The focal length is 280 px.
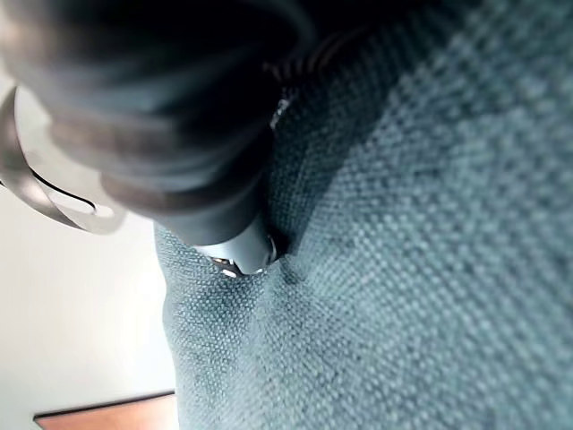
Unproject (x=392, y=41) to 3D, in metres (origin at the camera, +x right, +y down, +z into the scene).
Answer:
(0.023, -0.037, 0.056)

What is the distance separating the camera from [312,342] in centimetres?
8.2

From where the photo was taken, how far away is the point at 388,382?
0.210 ft

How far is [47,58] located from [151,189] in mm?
28

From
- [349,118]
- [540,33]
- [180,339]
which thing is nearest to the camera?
[540,33]

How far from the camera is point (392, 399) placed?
2.46 inches

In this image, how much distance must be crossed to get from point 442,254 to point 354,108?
0.04 metres

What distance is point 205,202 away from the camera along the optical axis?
6.7 centimetres

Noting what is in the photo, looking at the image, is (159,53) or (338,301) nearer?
(159,53)

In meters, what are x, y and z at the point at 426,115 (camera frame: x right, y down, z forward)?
(0.029, -0.021, 0.053)

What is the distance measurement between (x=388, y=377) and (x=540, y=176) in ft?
0.16

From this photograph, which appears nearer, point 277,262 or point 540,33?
point 540,33

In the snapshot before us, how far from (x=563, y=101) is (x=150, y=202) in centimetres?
7.8

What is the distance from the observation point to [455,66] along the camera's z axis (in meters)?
0.05

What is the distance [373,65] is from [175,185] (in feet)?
0.16

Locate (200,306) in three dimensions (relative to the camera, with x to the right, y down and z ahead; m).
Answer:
(-0.030, 0.032, 0.116)

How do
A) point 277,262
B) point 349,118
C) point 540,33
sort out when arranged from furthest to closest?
point 277,262
point 349,118
point 540,33

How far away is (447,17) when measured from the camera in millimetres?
49

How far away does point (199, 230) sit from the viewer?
0.253ft

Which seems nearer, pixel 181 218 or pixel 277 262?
pixel 181 218

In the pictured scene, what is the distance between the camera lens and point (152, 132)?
0.165ft

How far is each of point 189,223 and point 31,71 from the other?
0.04 meters

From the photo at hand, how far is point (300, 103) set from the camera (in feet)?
0.24
